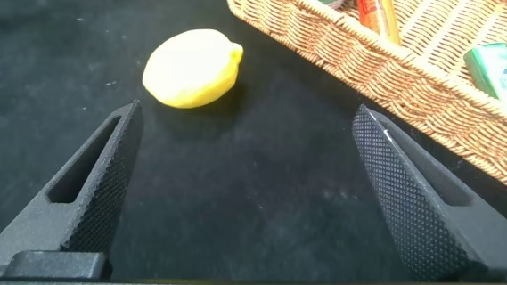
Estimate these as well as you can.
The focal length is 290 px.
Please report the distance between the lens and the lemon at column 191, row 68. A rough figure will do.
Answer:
24 cm
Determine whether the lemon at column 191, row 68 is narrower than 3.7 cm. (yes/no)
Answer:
No
